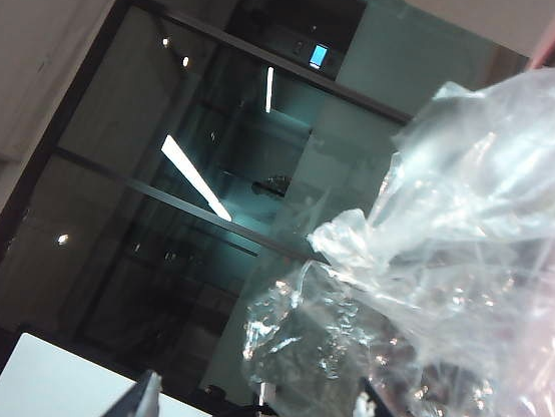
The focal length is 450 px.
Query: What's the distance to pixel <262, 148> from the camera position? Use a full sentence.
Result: Along the camera's viewing axis, pixel <262, 148> is 323.8 cm out.
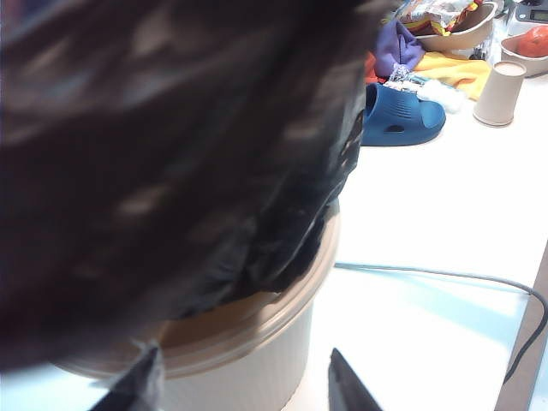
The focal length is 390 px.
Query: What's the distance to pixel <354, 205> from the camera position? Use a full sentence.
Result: Along the camera's viewing axis, pixel <354, 205> is 63.6 cm out.
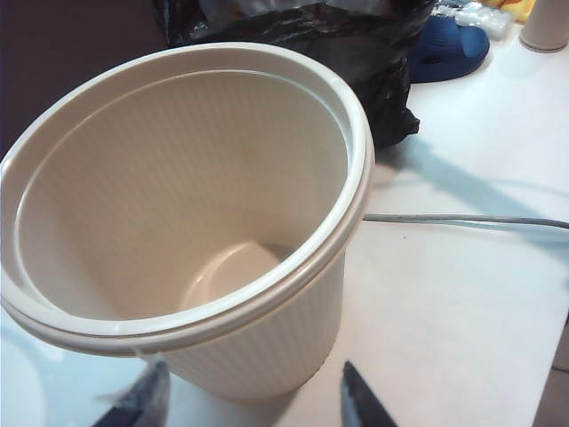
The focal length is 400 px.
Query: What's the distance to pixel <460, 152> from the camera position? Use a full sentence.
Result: Along the camera's viewing axis, pixel <460, 152> is 56.6 cm out.
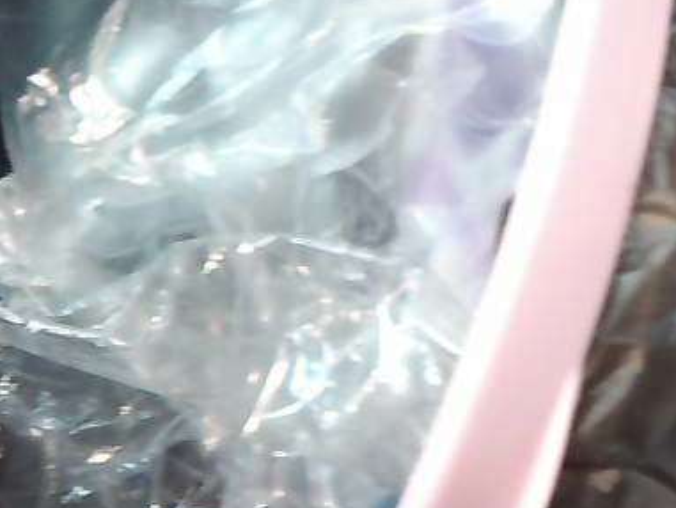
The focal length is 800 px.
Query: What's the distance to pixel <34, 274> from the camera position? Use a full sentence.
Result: Along the camera's viewing axis, pixel <34, 274> is 19.6 cm out.
